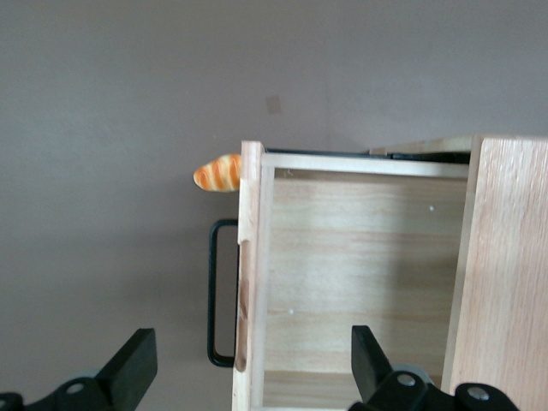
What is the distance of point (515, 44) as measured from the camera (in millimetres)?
580

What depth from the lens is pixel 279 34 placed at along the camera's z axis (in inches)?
22.35

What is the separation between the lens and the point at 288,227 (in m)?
0.394

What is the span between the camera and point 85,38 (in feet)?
1.840

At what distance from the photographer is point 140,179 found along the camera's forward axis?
595mm

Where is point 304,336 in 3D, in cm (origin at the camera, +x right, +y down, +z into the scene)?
(3.5, 15.8, 41.4)

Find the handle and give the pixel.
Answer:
(212, 292)

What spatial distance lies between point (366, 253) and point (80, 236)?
1.674ft

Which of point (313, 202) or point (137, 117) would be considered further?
point (137, 117)

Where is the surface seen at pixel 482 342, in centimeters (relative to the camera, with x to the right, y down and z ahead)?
(18.5, 11.9, 29.7)

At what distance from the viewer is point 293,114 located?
1.927 ft

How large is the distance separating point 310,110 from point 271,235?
0.949 feet

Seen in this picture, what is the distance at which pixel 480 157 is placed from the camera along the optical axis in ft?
0.910

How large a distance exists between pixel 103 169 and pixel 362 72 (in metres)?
0.491

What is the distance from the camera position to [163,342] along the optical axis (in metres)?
0.636

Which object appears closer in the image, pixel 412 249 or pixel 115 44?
pixel 412 249

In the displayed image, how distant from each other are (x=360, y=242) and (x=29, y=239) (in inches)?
23.19

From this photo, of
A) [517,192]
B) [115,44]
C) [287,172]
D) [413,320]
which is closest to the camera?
[517,192]
